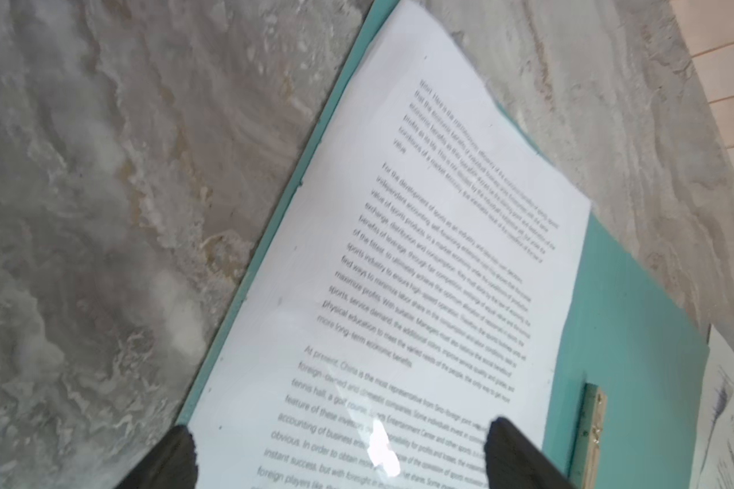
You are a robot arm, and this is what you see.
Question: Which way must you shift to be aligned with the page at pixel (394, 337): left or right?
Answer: right

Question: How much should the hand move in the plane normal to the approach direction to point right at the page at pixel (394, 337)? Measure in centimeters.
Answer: 2.8 right; 4.1 down

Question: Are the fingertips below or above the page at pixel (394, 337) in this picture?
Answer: below

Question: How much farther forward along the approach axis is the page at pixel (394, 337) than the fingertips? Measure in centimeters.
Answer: 7.9

